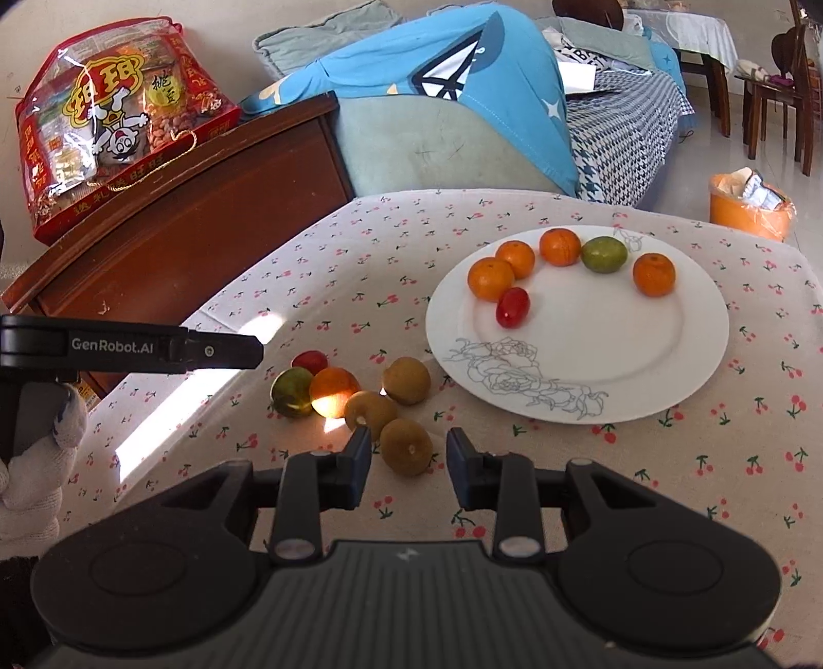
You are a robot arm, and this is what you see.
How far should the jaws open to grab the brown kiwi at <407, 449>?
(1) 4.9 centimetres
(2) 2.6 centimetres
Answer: 2
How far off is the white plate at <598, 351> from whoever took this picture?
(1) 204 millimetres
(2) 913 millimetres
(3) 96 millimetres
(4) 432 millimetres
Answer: 1
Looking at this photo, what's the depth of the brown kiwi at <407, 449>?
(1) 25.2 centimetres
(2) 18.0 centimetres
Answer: 2
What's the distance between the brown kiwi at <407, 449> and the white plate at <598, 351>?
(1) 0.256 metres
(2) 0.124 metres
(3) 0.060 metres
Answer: 2
